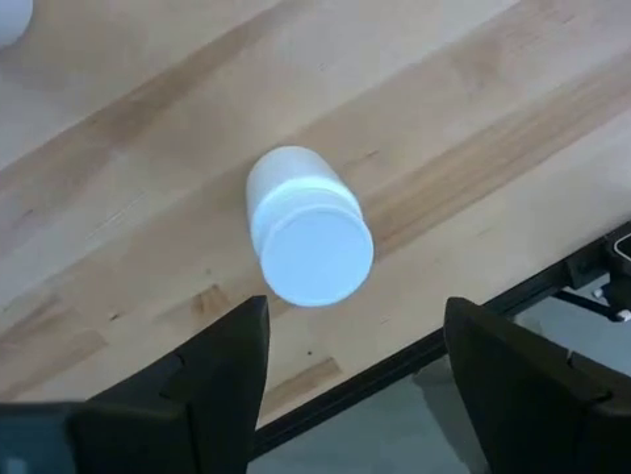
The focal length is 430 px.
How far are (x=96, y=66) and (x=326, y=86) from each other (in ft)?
0.292

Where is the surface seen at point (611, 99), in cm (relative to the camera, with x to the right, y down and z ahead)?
(14.7, -6.8, 20.8)

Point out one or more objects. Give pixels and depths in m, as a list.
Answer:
- upright bottle (306, 236): 0.131 m

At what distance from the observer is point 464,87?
19.1cm

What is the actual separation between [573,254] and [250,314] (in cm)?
22.5

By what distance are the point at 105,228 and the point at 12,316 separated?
0.064 metres

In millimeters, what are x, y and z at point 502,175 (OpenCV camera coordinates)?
(95, -31, 214)

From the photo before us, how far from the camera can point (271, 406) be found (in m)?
0.252

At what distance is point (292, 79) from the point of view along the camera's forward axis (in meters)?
0.176

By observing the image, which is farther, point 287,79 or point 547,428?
point 287,79

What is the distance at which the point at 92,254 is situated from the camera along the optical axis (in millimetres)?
191

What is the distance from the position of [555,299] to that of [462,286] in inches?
2.55

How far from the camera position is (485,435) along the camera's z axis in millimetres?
85

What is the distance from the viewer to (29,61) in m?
0.156

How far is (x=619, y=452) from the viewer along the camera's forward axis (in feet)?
0.169

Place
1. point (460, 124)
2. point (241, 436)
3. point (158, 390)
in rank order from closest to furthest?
point (158, 390) → point (241, 436) → point (460, 124)

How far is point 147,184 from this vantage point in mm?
183

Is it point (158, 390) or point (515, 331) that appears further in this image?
point (515, 331)
